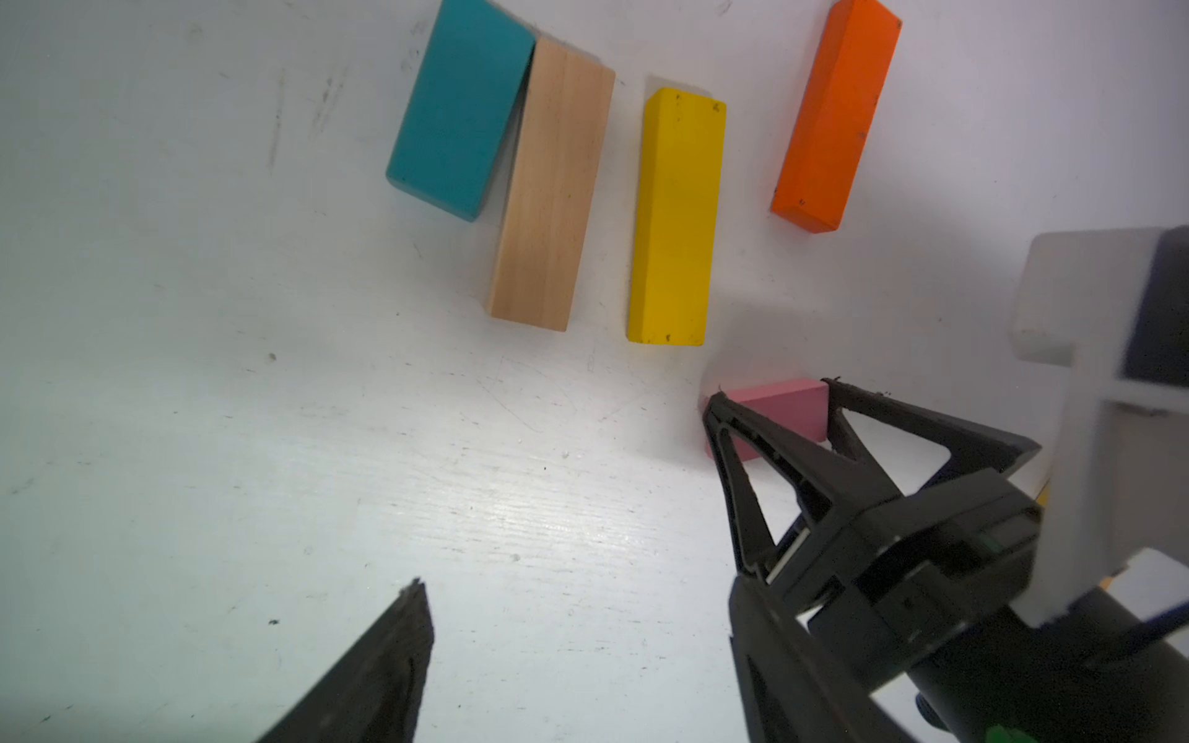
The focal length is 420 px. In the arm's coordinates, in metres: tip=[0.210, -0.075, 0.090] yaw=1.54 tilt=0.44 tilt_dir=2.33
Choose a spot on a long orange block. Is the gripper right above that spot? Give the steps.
Long orange block: pixel (856, 47)
Going straight down, the gripper lands at: (528, 466)
Error right in the image ≈ 0.139 m
Error up in the image ≈ 0.159 m
Image right, in the arm's axes = (cos(yaw), sin(yaw)) = (cos(1.54), sin(1.54)) = (0.031, 1.000)
Image up, in the arm's axes = (-sin(yaw), cos(yaw)) = (-1.000, 0.031)
Move = error right × image right + error up × image up = 0.139 × (0.031, 1.000) + 0.159 × (-1.000, 0.031) = (-0.155, 0.144) m
New position = tip + move = (0.210, -0.075) + (-0.155, 0.144) = (0.055, 0.069) m
Distance to move = √((-0.155)² + 0.144²) = 0.212 m
Lined up (within 0.02 m)? 0.212 ≥ 0.02, so no
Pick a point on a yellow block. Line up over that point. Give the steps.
Yellow block: pixel (683, 117)
Going straight down, the gripper lands at: (528, 466)
Error right in the image ≈ 0.059 m
Error up in the image ≈ 0.126 m
Image right, in the arm's axes = (cos(yaw), sin(yaw)) = (cos(1.54), sin(1.54)) = (0.031, 1.000)
Image up, in the arm's axes = (-sin(yaw), cos(yaw)) = (-1.000, 0.031)
Move = error right × image right + error up × image up = 0.059 × (0.031, 1.000) + 0.126 × (-1.000, 0.031) = (-0.124, 0.063) m
New position = tip + move = (0.210, -0.075) + (-0.124, 0.063) = (0.086, -0.012) m
Distance to move = √((-0.124)² + 0.063²) = 0.139 m
Lined up before the move (within 0.02 m)? 0.139 ≥ 0.02, so no
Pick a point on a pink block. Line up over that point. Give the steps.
Pink block: pixel (794, 404)
Going straight down, the gripper lands at: (528, 466)
Error right in the image ≈ 0.124 m
Error up in the image ≈ 0.017 m
Image right, in the arm's axes = (cos(yaw), sin(yaw)) = (cos(1.54), sin(1.54)) = (0.031, 1.000)
Image up, in the arm's axes = (-sin(yaw), cos(yaw)) = (-1.000, 0.031)
Move = error right × image right + error up × image up = 0.124 × (0.031, 1.000) + 0.017 × (-1.000, 0.031) = (-0.013, 0.125) m
New position = tip + move = (0.210, -0.075) + (-0.013, 0.125) = (0.197, 0.050) m
Distance to move = √((-0.013)² + 0.125²) = 0.126 m
Lined up before the move (within 0.02 m)? 0.126 ≥ 0.02, so no
